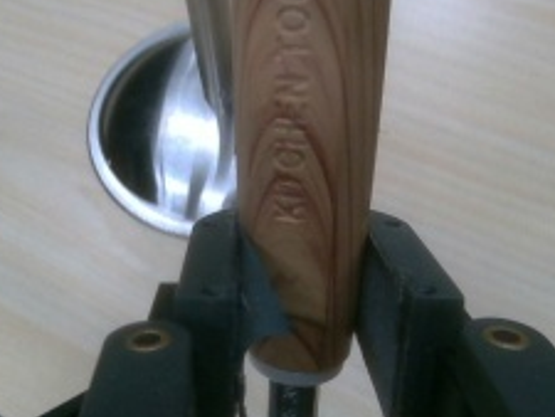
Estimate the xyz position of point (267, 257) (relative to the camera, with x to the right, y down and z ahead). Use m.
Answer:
(-0.002, 0.008, 0.091)

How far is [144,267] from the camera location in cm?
25.9

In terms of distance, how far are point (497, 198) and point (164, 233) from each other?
0.169 meters

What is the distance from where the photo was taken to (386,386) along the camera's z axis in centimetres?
8.3

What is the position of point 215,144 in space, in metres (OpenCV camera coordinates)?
(-0.032, -0.033, 0.279)

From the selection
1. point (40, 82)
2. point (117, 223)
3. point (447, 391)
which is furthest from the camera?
point (40, 82)

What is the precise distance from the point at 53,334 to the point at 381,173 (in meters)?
0.181

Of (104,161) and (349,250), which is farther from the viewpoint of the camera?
(104,161)

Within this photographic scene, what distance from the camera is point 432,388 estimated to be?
7.9 centimetres

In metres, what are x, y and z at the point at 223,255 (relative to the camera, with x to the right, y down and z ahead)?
(-0.009, 0.008, 0.087)

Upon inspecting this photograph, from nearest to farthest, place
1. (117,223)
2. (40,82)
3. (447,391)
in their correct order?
(447,391) < (117,223) < (40,82)

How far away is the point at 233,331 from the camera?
0.249 feet

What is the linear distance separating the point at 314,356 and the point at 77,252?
0.647 feet

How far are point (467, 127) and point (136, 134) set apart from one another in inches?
7.01

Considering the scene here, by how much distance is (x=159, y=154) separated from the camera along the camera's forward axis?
27.8 cm

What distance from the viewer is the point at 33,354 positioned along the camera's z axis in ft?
0.789

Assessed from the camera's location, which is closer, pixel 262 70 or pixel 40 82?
pixel 262 70

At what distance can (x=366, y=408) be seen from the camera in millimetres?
234

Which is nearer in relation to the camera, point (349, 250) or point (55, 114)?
point (349, 250)

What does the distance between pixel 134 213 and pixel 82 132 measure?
0.205 ft

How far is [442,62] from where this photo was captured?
316 mm

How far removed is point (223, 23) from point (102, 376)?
196mm

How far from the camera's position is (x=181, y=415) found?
56 millimetres
